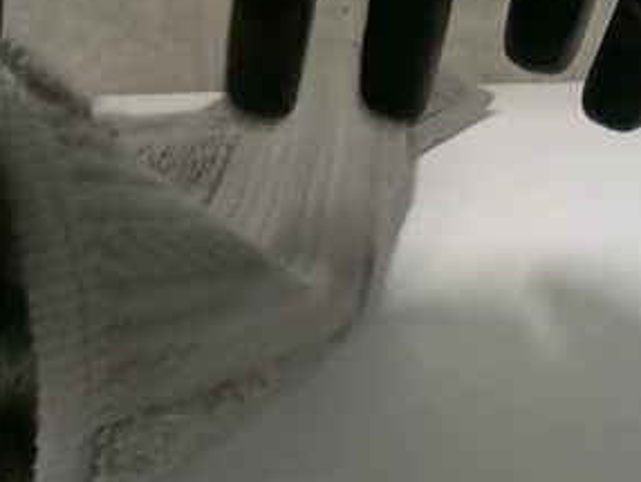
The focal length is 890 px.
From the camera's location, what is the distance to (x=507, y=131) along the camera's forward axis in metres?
0.501

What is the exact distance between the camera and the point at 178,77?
2.310 feet

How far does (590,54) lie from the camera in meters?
0.623

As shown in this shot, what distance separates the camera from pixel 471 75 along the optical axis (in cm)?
64.6
